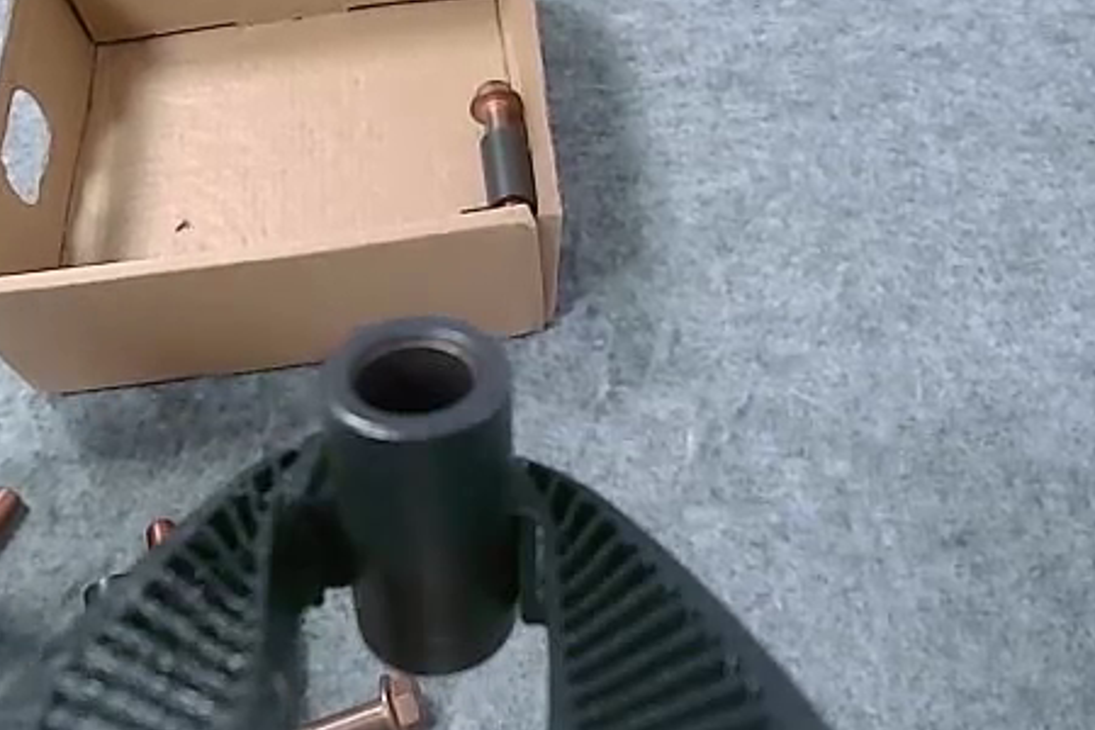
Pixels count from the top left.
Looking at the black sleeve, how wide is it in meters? Approximately 0.020 metres
